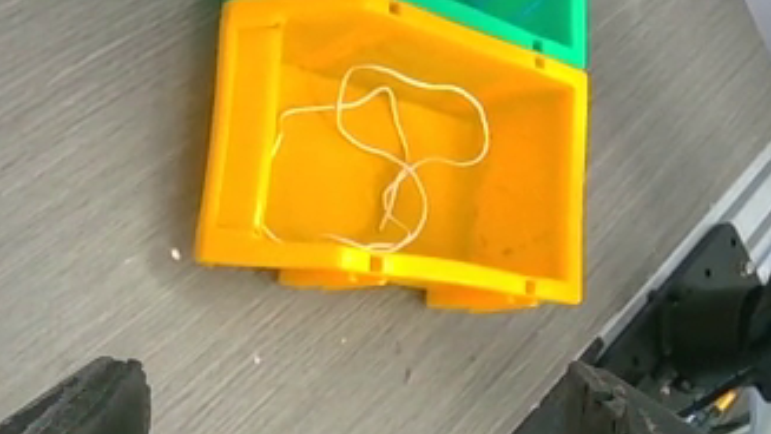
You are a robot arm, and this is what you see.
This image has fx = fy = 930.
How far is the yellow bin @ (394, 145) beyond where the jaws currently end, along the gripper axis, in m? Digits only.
0.279
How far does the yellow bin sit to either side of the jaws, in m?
right by 0.018
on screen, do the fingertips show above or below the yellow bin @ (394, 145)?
below
